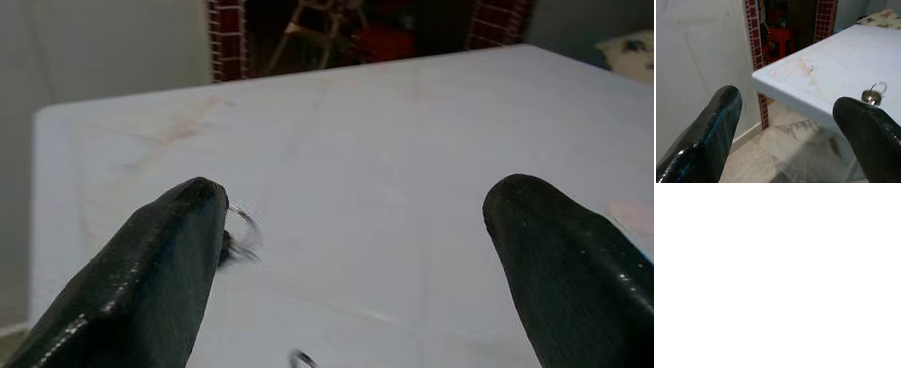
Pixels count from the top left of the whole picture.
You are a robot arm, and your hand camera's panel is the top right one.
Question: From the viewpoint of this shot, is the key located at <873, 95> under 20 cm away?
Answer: no

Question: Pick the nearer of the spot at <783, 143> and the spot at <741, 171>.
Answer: The spot at <741, 171>.

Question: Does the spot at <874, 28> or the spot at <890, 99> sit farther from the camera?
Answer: The spot at <874, 28> is deeper.

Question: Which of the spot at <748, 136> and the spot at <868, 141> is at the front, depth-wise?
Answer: The nearer one is the spot at <868, 141>.

